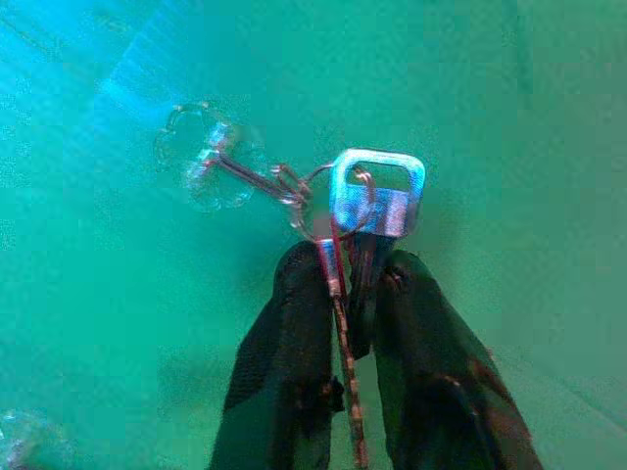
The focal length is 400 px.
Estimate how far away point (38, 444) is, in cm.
10.8
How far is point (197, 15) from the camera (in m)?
0.092
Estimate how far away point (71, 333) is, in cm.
10.3
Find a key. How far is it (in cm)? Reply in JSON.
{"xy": [390, 222], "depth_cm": 8.4}
